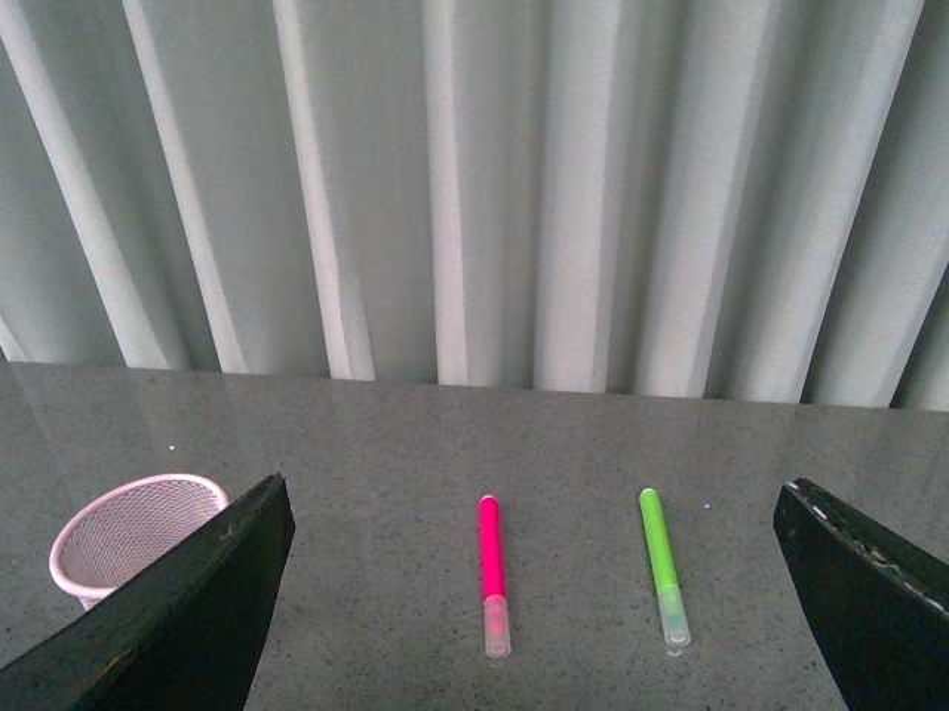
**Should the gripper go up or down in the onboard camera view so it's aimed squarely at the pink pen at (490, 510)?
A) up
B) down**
B)

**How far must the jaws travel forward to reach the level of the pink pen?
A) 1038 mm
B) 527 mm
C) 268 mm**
C)

